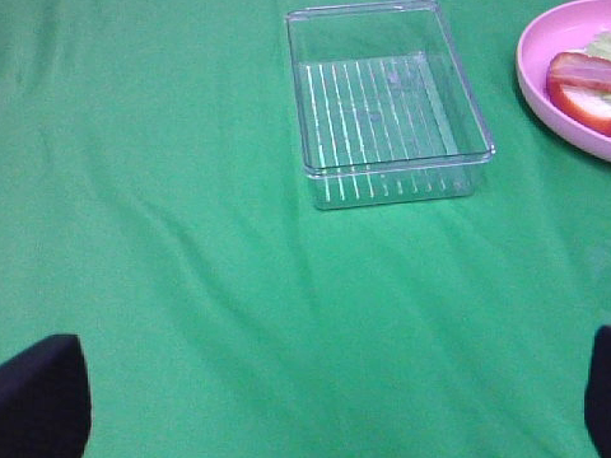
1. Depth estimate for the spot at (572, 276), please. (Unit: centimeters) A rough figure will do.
~42 cm.
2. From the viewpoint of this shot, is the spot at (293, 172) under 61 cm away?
Yes.
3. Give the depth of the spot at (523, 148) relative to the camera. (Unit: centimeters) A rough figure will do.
~49 cm.
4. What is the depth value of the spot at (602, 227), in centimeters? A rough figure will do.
~44 cm.
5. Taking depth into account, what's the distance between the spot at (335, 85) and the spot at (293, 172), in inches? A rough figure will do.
~4 in.
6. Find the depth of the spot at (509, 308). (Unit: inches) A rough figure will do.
~16 in.
